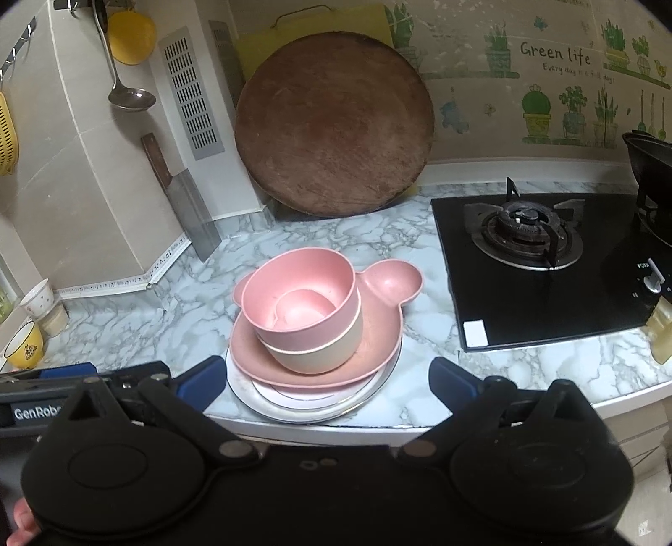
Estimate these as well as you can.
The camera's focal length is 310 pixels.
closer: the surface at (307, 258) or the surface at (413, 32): The surface at (307, 258)
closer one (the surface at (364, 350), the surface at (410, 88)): The surface at (364, 350)
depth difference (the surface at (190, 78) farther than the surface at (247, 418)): 17.0 centimeters
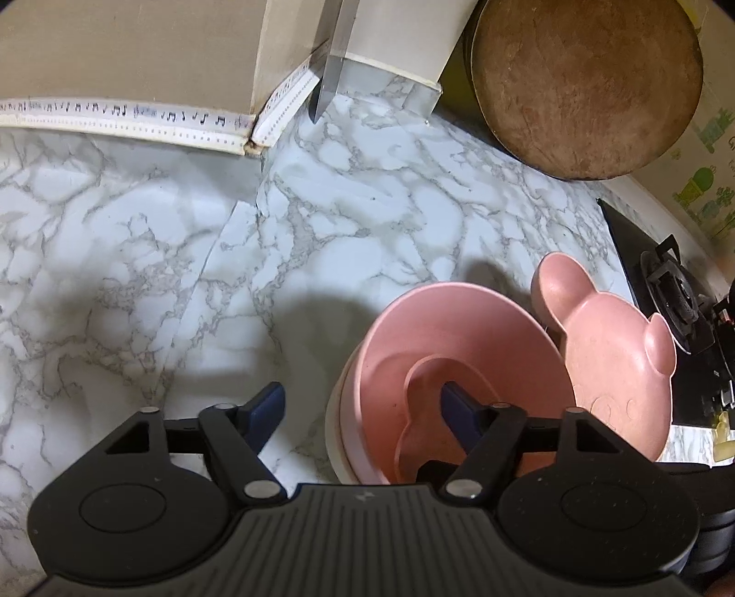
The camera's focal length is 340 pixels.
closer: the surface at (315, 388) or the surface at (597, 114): The surface at (315, 388)
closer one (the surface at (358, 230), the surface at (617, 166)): The surface at (358, 230)
